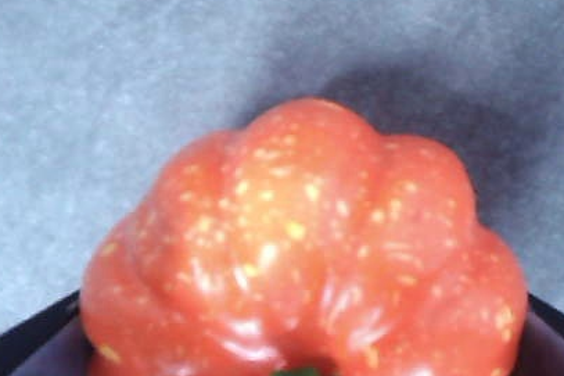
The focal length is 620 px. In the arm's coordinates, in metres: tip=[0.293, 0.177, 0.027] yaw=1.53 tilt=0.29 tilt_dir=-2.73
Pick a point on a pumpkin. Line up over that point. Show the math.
Pumpkin: at (305, 249)
Going straight down, the gripper lands at: (301, 297)
Gap right in the image ~ 0.005 m
Gap up in the image ~ 0.019 m
Image right, in the arm's axes = (cos(yaw), sin(yaw)) = (cos(1.53), sin(1.53)) = (0.041, 0.999)
Image up, in the arm's axes = (-sin(yaw), cos(yaw)) = (-0.999, 0.041)
Move = gap right * image right + gap up * image up = 0.005 * (0.041, 0.999) + 0.019 * (-0.999, 0.041) = (-0.019, 0.006) m
Goal = tip + move = (0.293, 0.177) + (-0.019, 0.006) = (0.274, 0.183) m
Length of the move = sqrt((-0.019)**2 + 0.006**2) = 0.01992 m
Lined up before the move (within 0.02 m)? 0.01992 < 0.02, so yes
